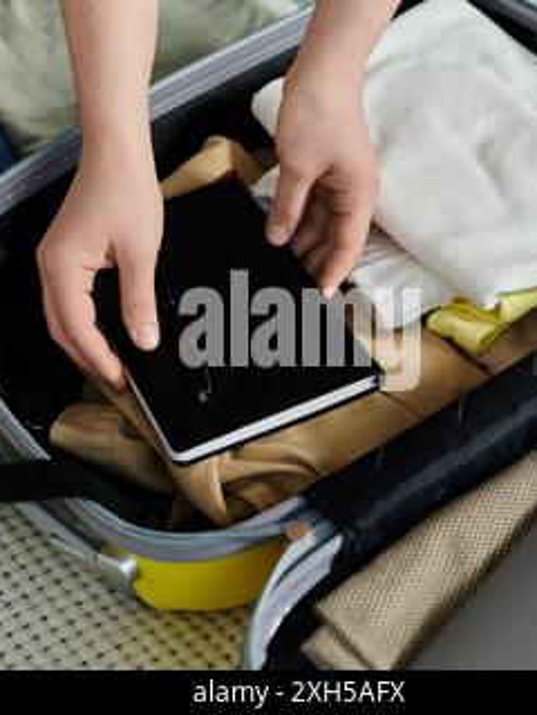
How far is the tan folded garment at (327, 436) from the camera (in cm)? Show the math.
Opposite edges: (168, 179), (426, 415)
Actual size ~ 23.8 cm
Size in the image = sqrt((426 - 168)**2 + (415 - 179)**2) = 350 px
Focal length ~ 1240 px
Distance = focal length * actual size / size in the image = 1240 * 23.8 / 350 = 84.3 cm
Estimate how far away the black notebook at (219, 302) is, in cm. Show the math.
Opposite edges: (165, 200), (288, 427)
Actual size ~ 17.7 cm
Size in the image = sqrt((288 - 165)**2 + (427 - 200)**2) = 258 px
Distance = focal length * actual size / size in the image = 1240 * 17.7 / 258 = 85.1 cm
